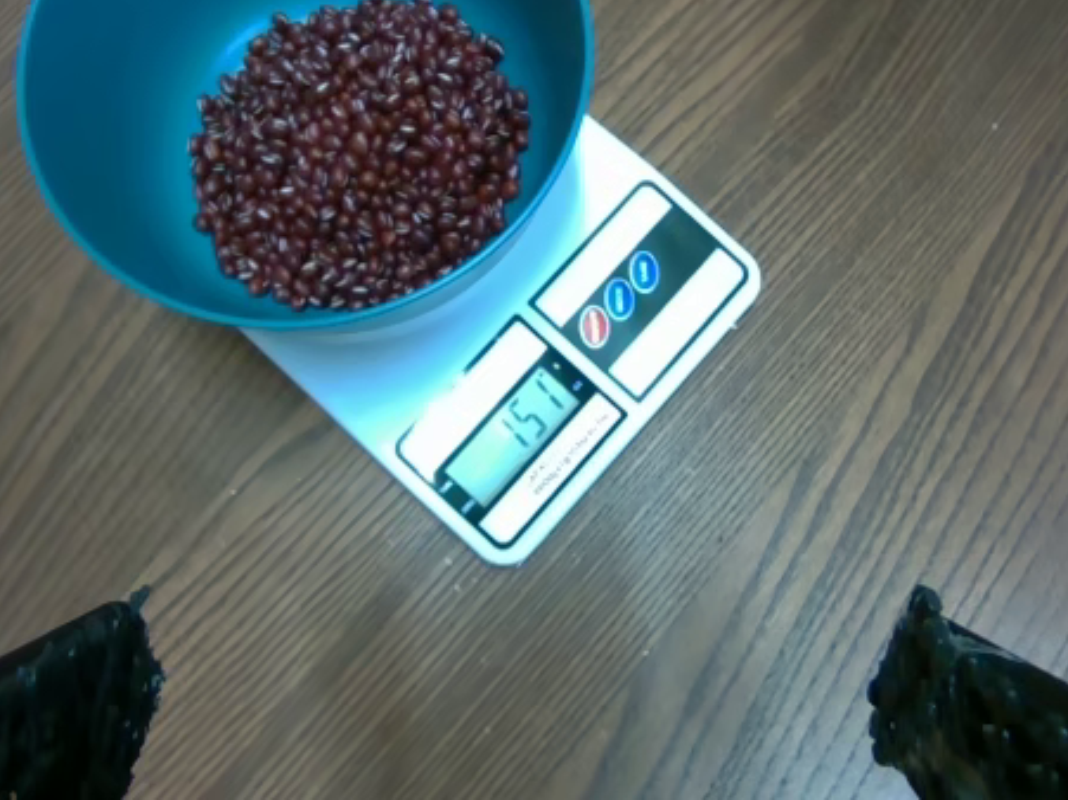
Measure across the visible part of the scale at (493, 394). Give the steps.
Physical size ≈ 15.1 cm
Opposite edges: (374, 457), (648, 166)
Size in pixels = √((648 − 374)² + (457 − 166)²) = 400 px
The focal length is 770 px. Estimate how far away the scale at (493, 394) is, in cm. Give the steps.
Distance = focal length × physical size ÷ size in pixels = 770 × 15.1 ÷ 400 = 29.1 cm
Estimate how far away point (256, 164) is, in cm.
26.6
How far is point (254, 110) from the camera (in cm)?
27.2
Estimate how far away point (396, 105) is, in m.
0.258
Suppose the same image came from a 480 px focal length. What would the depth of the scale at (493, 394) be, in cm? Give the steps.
Distance = focal length × physical size ÷ size in pixels = 480 × 15.1 ÷ 400 = 18.1 cm
